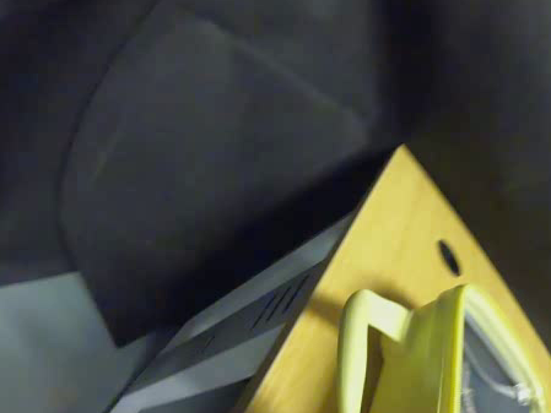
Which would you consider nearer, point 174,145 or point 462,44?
point 462,44

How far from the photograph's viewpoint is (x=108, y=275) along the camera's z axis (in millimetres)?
729

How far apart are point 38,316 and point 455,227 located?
0.936 meters

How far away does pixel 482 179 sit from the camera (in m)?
0.524

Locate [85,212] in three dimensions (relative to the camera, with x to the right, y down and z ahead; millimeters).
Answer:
(-333, 0, 630)

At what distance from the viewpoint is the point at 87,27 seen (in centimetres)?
40.1

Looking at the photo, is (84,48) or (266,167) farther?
(266,167)

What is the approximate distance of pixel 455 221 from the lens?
587 millimetres

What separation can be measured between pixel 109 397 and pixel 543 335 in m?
0.976

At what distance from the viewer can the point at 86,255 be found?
694mm

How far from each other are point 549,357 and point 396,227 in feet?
1.769

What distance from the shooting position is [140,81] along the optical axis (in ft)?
1.611

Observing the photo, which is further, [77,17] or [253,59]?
[253,59]

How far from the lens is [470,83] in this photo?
0.451 metres

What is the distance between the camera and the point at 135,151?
0.567m

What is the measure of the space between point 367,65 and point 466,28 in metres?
0.149

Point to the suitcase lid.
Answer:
(441,376)

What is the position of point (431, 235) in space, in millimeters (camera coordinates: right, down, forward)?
(209, 42, 498)
